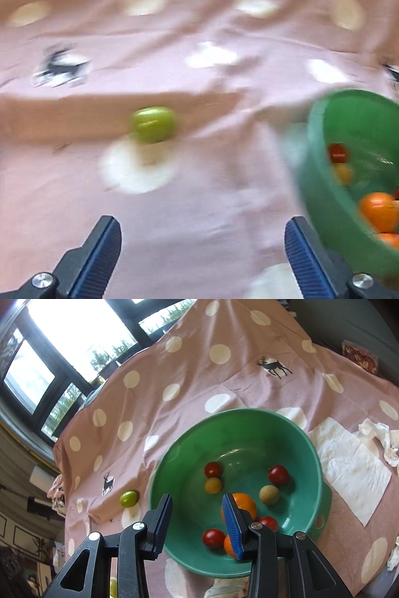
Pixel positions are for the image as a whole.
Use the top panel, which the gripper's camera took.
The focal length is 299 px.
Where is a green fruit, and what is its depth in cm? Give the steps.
Pixel: (153, 125)
Endpoints: (131, 125), (176, 125)
Span in the image = 176 - 131 = 45 px
True span ≈ 4.3 cm
Distance from the camera = focal length * true span / span in the image = 299 * 4.3 / 45 = 28.6 cm
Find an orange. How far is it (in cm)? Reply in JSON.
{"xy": [379, 210], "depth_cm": 23.8}
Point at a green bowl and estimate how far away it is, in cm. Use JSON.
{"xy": [323, 179], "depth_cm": 20.5}
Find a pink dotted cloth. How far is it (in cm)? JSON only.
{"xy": [207, 33], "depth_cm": 41.6}
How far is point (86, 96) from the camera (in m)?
0.269
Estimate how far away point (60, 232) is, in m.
0.212
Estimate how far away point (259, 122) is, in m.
0.289
